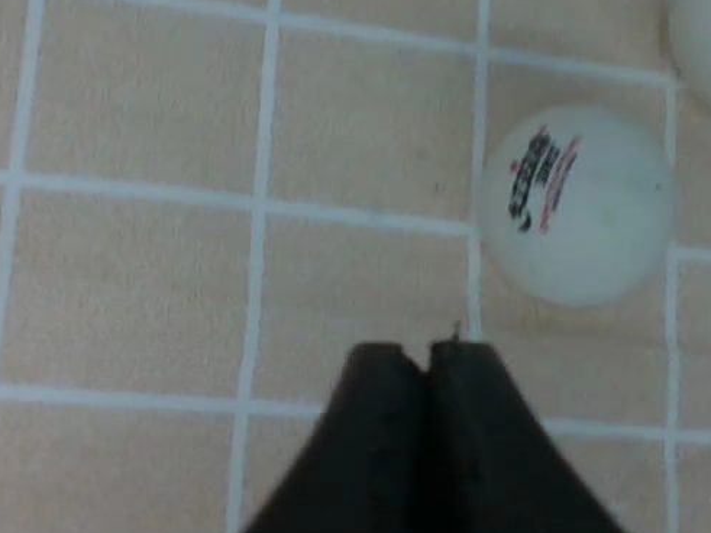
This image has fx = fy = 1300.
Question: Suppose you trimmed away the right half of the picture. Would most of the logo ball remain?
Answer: no

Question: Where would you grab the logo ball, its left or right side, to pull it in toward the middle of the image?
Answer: left

